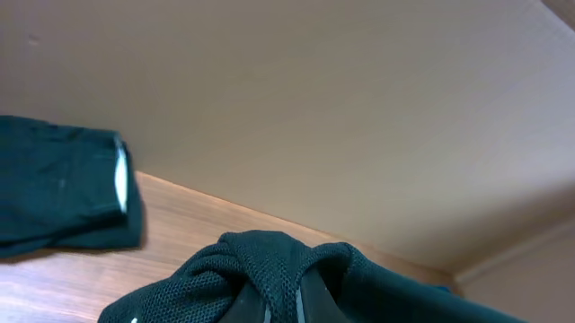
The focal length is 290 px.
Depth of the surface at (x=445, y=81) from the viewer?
60.7 centimetres.

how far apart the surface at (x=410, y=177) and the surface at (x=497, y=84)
29.1 centimetres.

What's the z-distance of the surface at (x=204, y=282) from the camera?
7.0 centimetres.

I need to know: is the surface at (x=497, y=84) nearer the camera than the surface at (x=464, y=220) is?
Yes.

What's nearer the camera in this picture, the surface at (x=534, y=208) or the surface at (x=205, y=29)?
The surface at (x=205, y=29).

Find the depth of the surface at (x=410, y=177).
78.3 centimetres.

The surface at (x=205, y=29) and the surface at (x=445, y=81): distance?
49.6 centimetres.

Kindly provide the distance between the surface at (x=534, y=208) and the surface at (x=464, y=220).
19.5 centimetres.

